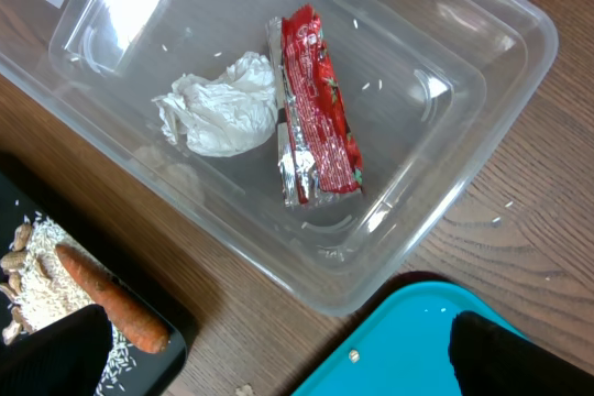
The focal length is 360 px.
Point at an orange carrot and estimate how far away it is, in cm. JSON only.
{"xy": [142, 328], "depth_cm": 28.8}
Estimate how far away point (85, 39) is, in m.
0.311
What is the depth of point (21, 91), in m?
0.324
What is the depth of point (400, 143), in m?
0.280
